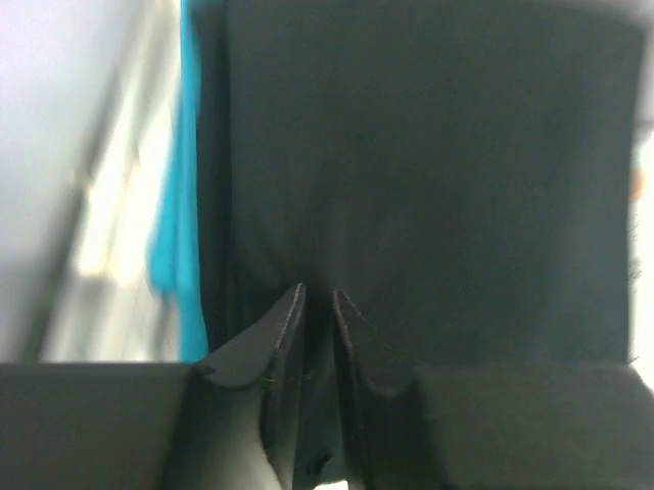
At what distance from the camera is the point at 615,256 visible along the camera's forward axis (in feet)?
0.759

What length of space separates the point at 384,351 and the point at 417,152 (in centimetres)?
13.3

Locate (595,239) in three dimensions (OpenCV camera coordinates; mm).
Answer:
(158, -5, 226)

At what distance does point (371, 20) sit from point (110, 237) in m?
0.159

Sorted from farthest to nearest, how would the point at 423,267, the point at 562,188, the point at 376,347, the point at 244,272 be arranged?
1. the point at 562,188
2. the point at 423,267
3. the point at 244,272
4. the point at 376,347

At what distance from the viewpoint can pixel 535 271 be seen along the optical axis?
0.699ft

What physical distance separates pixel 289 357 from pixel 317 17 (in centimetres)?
15.8

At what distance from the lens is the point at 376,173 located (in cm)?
18.8

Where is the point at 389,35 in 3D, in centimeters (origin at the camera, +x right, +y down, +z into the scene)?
(3.5, -10.4, 19.4)

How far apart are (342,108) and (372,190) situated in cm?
4.0

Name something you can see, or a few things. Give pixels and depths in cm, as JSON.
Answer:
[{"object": "black t-shirt", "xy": [429, 184], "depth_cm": 19.7}]

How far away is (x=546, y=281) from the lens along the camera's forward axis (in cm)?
21.5

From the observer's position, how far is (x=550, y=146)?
21.9 cm

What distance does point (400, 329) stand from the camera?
188 millimetres

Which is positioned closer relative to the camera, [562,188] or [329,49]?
[329,49]

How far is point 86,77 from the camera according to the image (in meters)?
0.177

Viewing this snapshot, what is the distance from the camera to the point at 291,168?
0.568 feet

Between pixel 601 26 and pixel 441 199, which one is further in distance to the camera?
pixel 601 26
